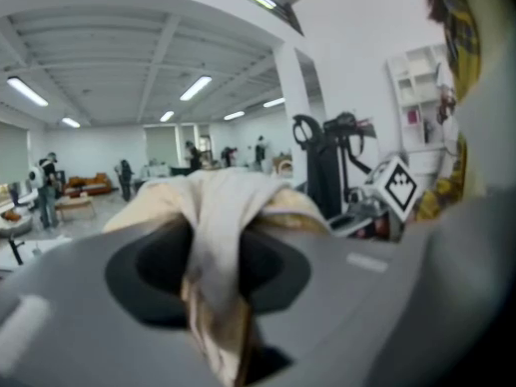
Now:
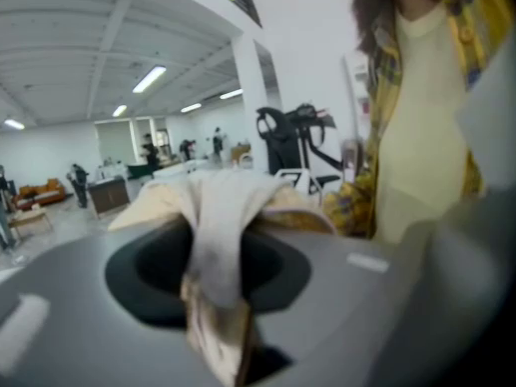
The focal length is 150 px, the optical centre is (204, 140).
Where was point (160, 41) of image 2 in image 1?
[205, 53]
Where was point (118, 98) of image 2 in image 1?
[166, 105]
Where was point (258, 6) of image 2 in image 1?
[299, 14]
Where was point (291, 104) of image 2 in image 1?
[333, 113]
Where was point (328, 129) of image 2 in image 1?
[368, 138]
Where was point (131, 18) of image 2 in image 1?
[180, 34]
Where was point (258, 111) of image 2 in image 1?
[294, 118]
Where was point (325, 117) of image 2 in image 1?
[366, 126]
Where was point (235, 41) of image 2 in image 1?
[276, 50]
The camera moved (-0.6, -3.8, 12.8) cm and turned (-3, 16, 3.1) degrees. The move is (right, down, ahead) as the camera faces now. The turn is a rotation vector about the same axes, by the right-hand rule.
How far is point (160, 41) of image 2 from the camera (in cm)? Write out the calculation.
In image 1: (205, 53)
Lens distortion: too large to triangulate
Depth: about 200.2 cm
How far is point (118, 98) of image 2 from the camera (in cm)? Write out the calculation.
In image 1: (166, 105)
Lens distortion: too large to triangulate
Depth: about 398.1 cm
